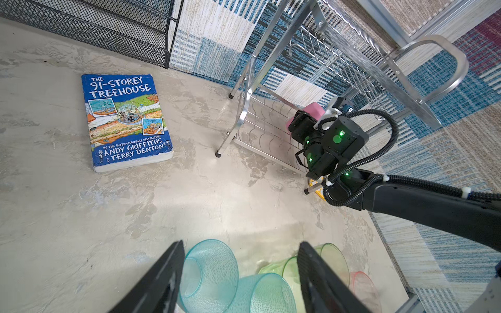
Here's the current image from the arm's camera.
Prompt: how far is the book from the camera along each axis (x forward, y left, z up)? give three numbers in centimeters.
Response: (33.3, 21.0, 2.4)

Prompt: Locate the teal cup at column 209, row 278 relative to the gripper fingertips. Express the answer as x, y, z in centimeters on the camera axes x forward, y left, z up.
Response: (19.7, 5.0, -14.7)

